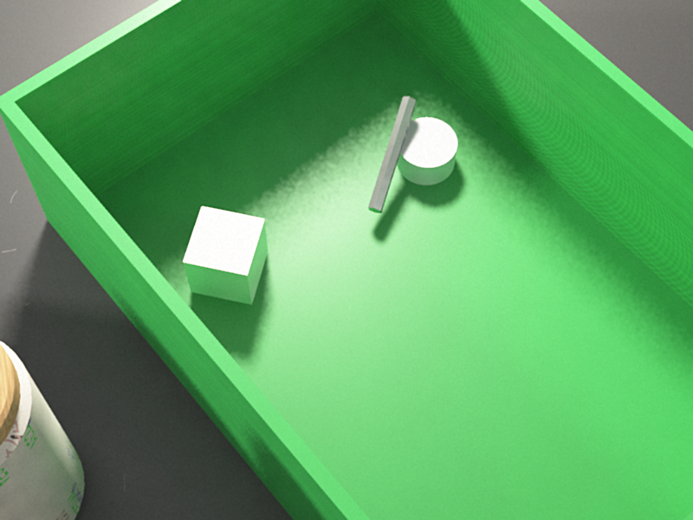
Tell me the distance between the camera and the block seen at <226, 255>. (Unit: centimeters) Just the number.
64.3
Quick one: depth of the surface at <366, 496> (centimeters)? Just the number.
61.5
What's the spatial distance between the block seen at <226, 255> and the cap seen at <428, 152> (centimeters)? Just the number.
14.1
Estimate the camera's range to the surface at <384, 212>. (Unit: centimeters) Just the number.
69.9
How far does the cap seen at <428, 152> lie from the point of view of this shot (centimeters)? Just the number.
69.5
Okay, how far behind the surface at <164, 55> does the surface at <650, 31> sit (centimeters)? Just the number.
11.8
